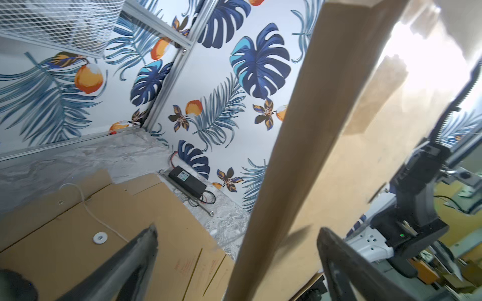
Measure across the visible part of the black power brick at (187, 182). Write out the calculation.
True size ~ 13.8 cm
Endpoints: (172, 170), (202, 193)
Size in the image = sqrt((202 - 172)**2 + (193 - 170)**2) = 38 px
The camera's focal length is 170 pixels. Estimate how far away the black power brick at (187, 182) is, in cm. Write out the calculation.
Distance from the camera = focal length * true size / size in the image = 170 * 13.8 / 38 = 61.7 cm
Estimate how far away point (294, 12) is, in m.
0.615
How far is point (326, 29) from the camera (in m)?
0.061
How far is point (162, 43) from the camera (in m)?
0.588
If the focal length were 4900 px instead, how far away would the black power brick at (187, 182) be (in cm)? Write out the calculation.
Distance from the camera = focal length * true size / size in the image = 4900 * 13.8 / 38 = 1779.5 cm
